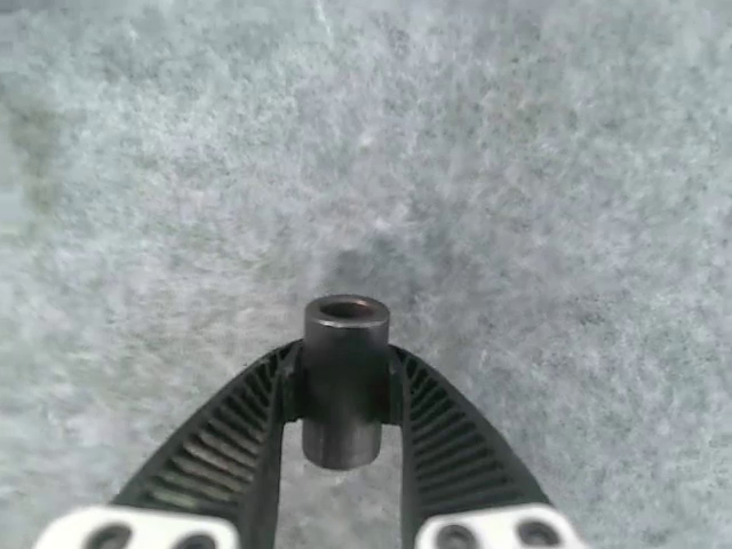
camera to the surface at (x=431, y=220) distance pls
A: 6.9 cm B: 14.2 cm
B
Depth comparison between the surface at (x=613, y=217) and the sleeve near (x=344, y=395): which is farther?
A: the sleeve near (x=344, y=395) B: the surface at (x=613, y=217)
B
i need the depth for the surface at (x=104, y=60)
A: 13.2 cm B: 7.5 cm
A
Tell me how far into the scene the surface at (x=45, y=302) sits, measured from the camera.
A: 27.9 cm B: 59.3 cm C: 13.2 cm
C
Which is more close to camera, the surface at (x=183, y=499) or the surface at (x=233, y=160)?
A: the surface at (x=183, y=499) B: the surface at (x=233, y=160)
A
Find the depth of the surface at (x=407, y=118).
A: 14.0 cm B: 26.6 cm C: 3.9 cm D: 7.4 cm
A
